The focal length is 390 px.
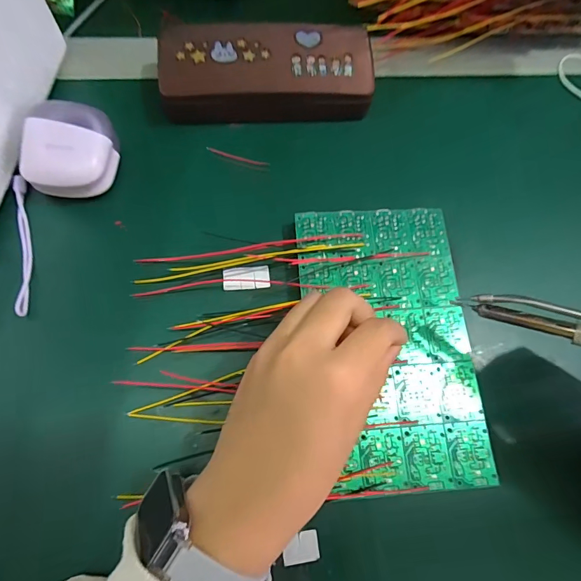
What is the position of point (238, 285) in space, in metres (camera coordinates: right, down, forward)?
(-0.035, -0.004, 0.261)

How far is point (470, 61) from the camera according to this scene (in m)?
0.33

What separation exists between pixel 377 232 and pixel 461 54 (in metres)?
0.19

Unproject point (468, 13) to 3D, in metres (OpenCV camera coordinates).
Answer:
(0.141, -0.220, 0.311)

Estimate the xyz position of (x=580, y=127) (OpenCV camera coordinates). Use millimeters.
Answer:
(245, -138, 333)

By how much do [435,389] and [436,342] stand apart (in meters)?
0.03

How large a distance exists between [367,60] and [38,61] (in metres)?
0.23

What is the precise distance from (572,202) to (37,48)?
1.407 feet

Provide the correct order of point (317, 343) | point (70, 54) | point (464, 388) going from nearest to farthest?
point (317, 343), point (464, 388), point (70, 54)

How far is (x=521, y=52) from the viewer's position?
33.9cm

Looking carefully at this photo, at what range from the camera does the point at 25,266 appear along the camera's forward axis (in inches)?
10.05

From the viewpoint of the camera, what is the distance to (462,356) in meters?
0.24

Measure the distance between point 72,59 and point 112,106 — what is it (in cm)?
5.7

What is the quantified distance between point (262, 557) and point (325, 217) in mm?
195

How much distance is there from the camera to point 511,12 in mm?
317

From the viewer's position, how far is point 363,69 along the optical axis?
285 millimetres

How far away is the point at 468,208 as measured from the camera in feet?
1.16

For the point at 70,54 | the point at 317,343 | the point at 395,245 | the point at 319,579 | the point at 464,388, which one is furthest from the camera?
the point at 70,54

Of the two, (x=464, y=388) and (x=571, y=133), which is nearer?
(x=464, y=388)

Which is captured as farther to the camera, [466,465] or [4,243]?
[4,243]

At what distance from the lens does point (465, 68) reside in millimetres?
332

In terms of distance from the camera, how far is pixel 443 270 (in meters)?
0.26

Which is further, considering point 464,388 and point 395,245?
point 395,245
